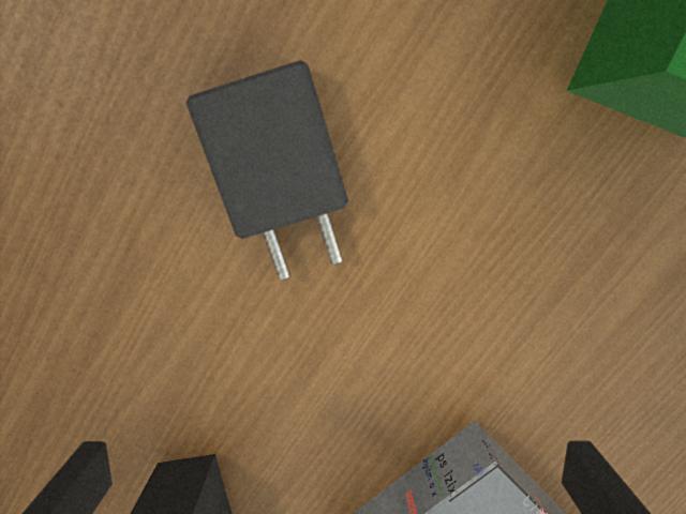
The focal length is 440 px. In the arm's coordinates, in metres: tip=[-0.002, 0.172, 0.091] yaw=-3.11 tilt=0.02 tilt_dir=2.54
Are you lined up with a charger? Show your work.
Charger: pixel (271, 155)
Spot straight below the gripper: (336, 333)
Error right in the image ≈ -0.020 m
Error up in the image ≈ 0.067 m
Image right, in the arm's axes = (cos(yaw), sin(yaw)) = (cos(-3.11), sin(-3.11)) = (-1.000, -0.032)
Image up, in the arm's axes = (-sin(yaw), cos(yaw)) = (0.032, -1.000)
Move = error right · image right + error up · image up = -0.020 · (-1.000, -0.032) + 0.067 · (0.032, -1.000) = (0.022, -0.066) m
New position = tip + move = (-0.002, 0.172) + (0.022, -0.066) = (0.020, 0.106) m
Length of the move = √(0.022² + (-0.066)²) = 0.070 m
Lined up (within 0.02 m)? 0.070 ≥ 0.02, so no
